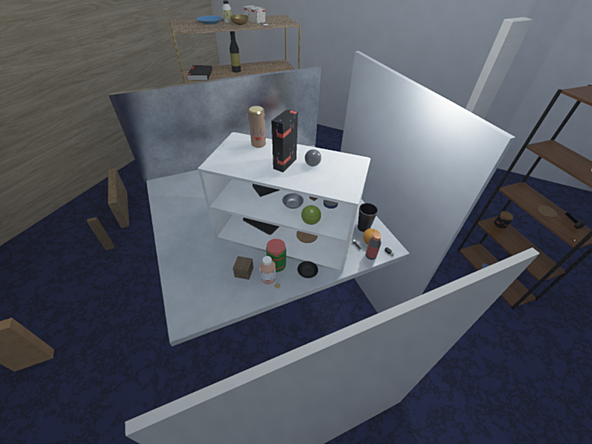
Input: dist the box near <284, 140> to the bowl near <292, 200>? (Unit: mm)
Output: Looks like 279 mm.
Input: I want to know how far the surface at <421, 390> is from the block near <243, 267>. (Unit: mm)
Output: Approximately 1345 mm.
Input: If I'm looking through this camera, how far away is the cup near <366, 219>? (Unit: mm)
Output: Roughly 1208 mm from the viewpoint.
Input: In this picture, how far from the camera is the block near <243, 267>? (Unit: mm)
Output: Estimated at 1062 mm.
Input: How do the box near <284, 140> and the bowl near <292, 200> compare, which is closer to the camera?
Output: The box.
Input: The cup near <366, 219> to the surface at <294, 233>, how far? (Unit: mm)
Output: I'd say 298 mm.
